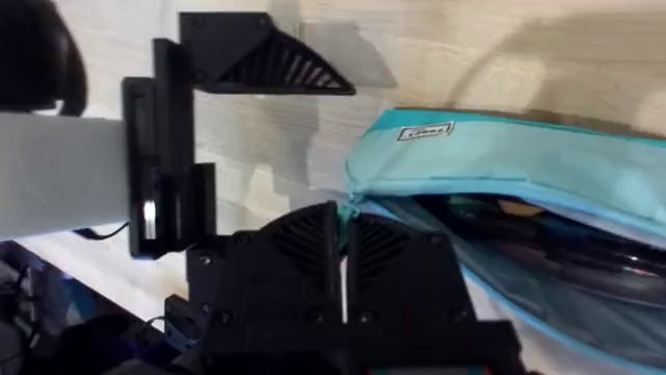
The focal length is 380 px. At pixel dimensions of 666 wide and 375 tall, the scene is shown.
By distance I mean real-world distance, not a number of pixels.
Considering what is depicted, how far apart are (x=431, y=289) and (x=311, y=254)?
0.04m

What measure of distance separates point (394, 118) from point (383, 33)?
7.3 cm

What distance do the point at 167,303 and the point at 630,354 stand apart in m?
0.46

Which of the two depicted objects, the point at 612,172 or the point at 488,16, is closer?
the point at 612,172

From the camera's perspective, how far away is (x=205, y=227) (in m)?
0.25

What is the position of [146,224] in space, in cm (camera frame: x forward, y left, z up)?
(21.2, 10.6, -2.3)

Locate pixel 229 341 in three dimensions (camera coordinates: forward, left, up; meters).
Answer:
(0.103, 0.029, -0.043)

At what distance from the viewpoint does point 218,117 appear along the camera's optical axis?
0.38 metres

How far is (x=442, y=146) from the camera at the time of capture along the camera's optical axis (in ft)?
0.70

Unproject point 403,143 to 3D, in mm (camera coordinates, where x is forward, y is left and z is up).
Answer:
(230, -40, 24)

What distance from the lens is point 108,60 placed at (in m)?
0.43

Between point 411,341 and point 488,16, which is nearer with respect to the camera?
point 411,341

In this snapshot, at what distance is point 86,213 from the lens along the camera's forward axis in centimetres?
18.7

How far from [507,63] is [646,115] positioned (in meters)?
0.09

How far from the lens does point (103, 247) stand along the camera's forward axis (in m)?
0.52

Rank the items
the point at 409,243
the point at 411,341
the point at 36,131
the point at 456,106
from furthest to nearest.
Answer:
the point at 456,106 → the point at 36,131 → the point at 409,243 → the point at 411,341

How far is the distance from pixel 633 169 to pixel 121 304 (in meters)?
0.60

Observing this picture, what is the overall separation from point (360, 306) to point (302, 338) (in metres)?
0.02

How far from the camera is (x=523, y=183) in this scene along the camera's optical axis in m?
0.17

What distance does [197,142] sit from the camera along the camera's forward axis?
399 millimetres

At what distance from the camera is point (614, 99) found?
23.3cm

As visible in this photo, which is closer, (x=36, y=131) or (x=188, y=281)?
(x=36, y=131)

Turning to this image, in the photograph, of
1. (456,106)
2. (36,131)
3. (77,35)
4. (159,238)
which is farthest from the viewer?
(77,35)
